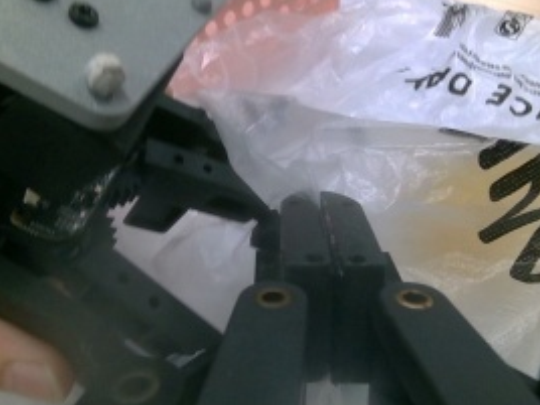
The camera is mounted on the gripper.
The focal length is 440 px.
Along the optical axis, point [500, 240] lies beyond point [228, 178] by 0.05 m.
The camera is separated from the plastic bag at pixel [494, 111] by 0.22 m.
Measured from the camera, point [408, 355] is 0.07 m away.
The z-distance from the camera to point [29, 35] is 0.06 m.
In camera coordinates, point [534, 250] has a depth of 0.19 m.
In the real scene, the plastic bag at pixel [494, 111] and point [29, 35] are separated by 0.22 m, point to point.
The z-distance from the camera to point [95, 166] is 0.09 m.
